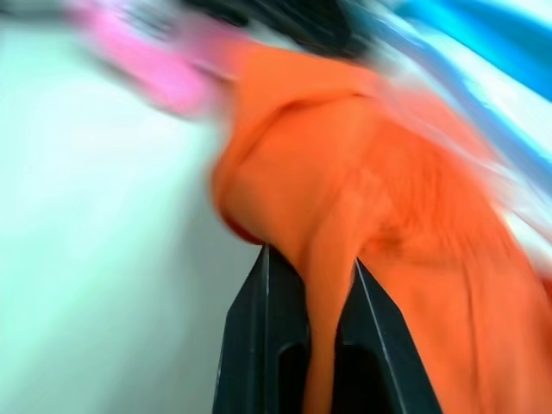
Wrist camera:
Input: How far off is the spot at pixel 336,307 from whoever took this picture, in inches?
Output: 2.5 in.
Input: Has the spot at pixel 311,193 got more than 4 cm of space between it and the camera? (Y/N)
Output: Y.
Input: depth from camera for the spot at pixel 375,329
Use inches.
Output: 2.4 in.
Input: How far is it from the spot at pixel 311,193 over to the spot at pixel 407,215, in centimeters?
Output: 4.9 cm.
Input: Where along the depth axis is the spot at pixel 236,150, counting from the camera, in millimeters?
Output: 100 mm.
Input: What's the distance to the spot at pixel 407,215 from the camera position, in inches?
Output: 4.5 in.
